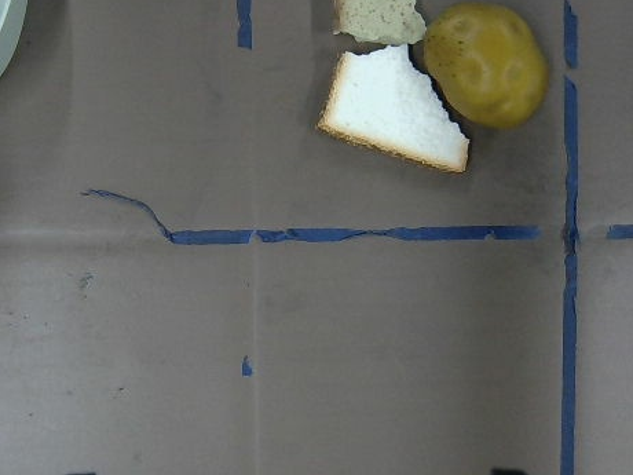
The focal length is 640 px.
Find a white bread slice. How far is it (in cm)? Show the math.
Position in the image: (385, 108)
Edge pixels: (389, 152), (414, 69)
Span in the image = sqrt((414 - 389)**2 + (152 - 69)**2) = 87 px
Actual span ~ 6.0 cm
Distance from the camera = focal length * actual span / span in the image = 640 * 6.0 / 87 = 44.1 cm
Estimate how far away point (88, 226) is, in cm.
46.0
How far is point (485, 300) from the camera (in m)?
0.471
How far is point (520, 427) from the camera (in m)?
0.475
